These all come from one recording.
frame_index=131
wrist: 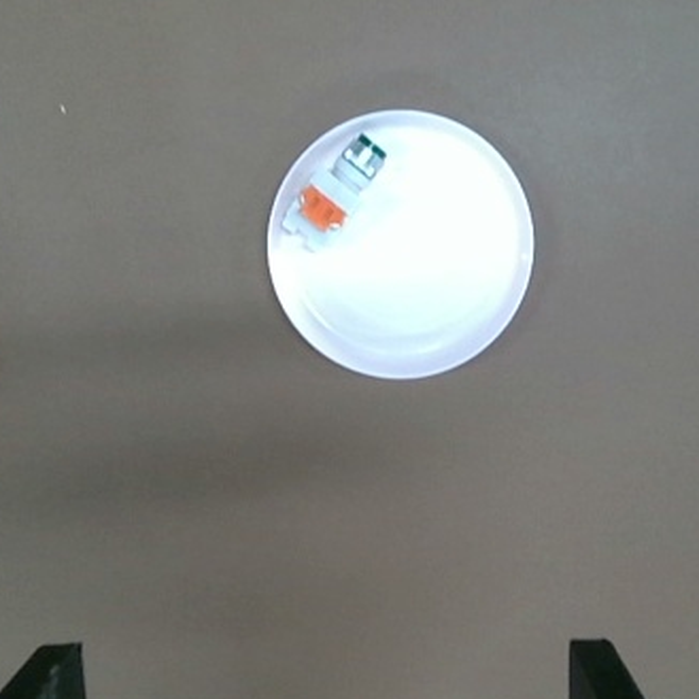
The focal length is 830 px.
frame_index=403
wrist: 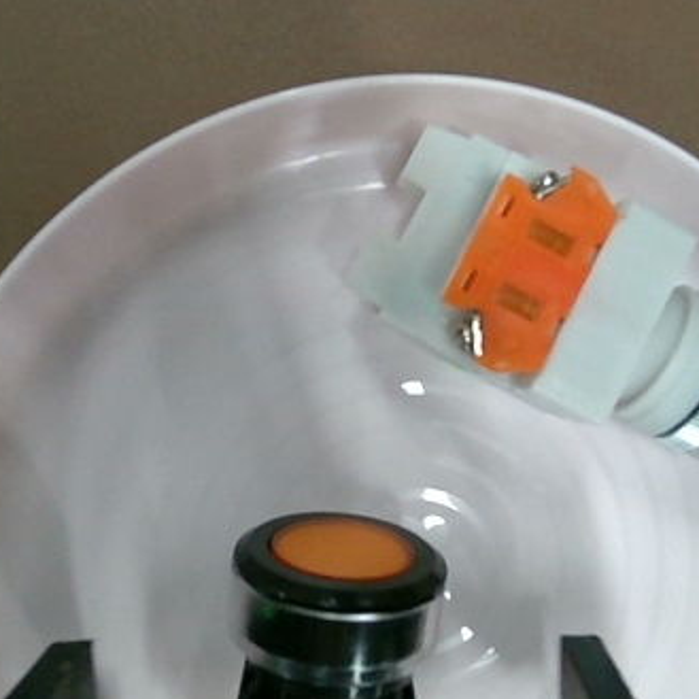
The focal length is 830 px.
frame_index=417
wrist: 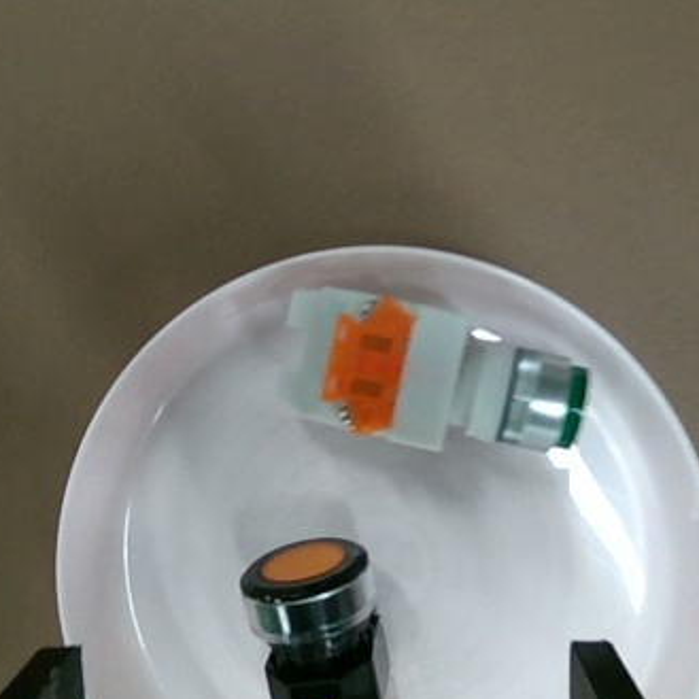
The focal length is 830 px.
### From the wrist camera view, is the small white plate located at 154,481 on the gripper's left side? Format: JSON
{"estimate": true}

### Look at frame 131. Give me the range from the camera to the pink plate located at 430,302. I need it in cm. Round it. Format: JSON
{"estimate_cm": 59}

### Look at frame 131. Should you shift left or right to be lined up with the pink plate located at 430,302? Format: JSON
{"estimate": "right"}

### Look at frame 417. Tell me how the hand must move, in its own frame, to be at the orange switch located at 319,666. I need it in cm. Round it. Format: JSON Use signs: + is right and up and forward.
{"right_cm": 0, "up_cm": -3, "forward_cm": 5}

